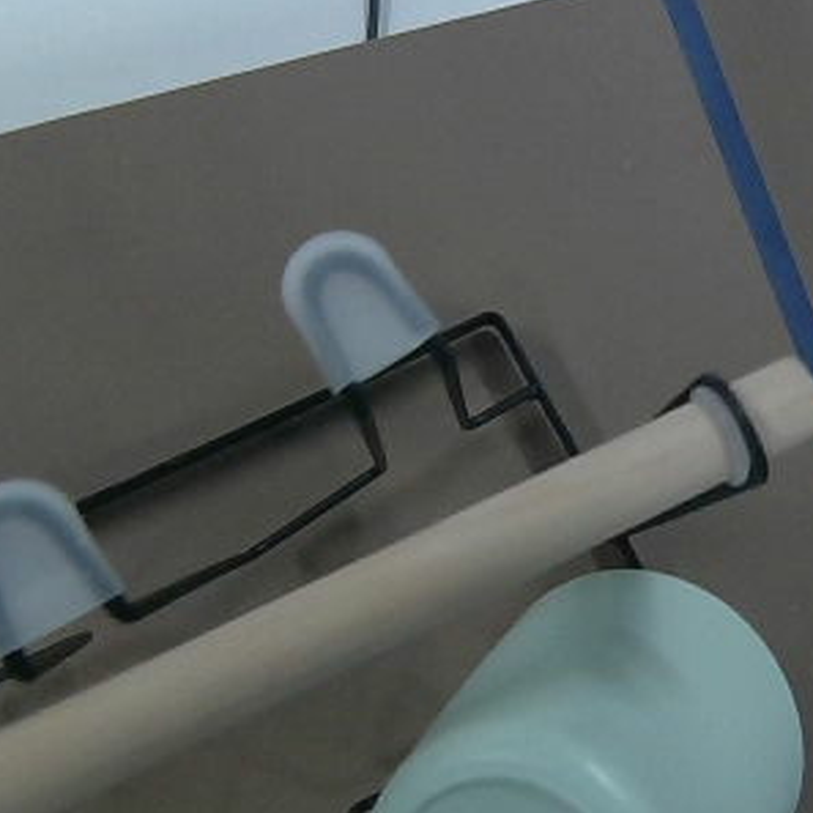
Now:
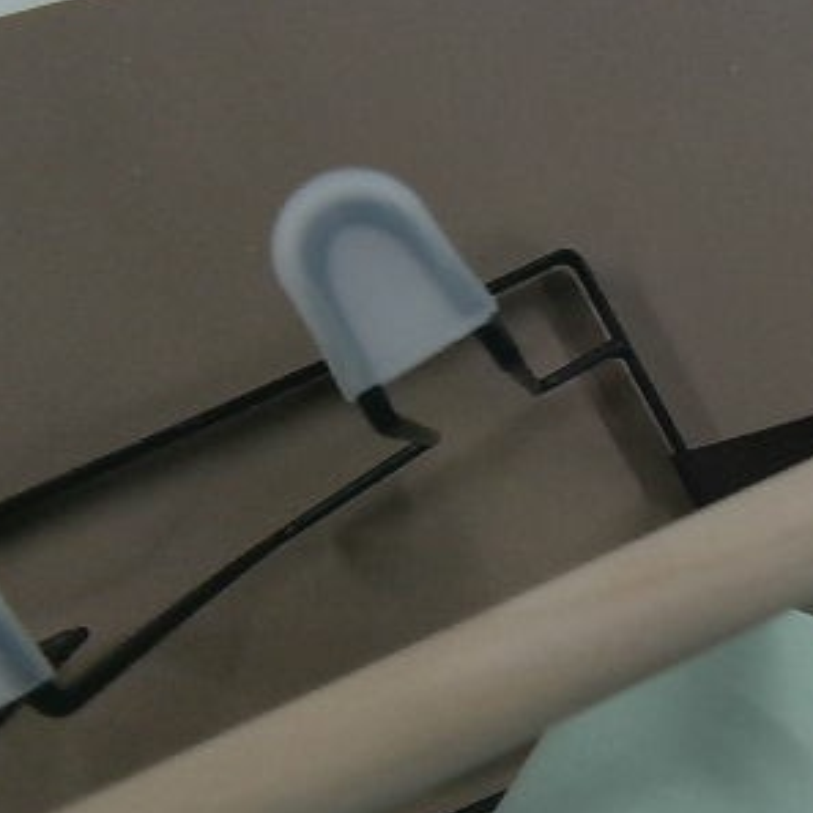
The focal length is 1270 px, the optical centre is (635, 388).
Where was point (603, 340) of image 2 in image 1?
[521, 386]
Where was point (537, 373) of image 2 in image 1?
[470, 411]
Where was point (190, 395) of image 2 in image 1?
[176, 439]
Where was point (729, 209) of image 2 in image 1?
[625, 279]
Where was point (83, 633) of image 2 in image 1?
[90, 633]
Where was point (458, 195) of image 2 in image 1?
[400, 271]
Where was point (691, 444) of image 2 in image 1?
hidden
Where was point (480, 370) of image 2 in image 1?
[420, 414]
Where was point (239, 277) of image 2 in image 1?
[217, 340]
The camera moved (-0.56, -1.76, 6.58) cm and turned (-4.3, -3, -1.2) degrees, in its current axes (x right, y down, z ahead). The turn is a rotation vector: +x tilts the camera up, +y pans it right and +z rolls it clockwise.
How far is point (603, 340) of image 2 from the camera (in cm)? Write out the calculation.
Same point in image 1: (521, 386)
Lens distortion: small
Corrected for the turn = (521, 386) rotated by (4.3, 3, 1.2) degrees = (589, 289)
Disparity in y = 289 - 340 = -51 px
Pixels from centre = 289 - 388 = -99 px
Depth = (focal length * move down - pixels from centre * move ahead) / disparity = (1270 * (-1.76) - (-99) * 6.58) / (-51) = (-2235.2 - (-651.42)) / (-51) = -1583.78 / (-51) = 31.1 cm
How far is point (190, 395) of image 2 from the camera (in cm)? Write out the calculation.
Same point in image 1: (176, 439)
Lens distortion: small
Corrected for the turn = (176, 439) rotated by (4.3, 3, 1.2) degrees = (250, 335)
Disparity in x = 250 - 190 = 60 px
Pixels from centre = 250 - 635 = -385 px
Depth = (focal length * move right - pixels from centre * move ahead) / disparity = (1270 * (-0.56) - (-385) * 6.58) / 60 = (-711.2 - (-2533.3)) / 60 = 1822.1 / 60 = 30.4 cm
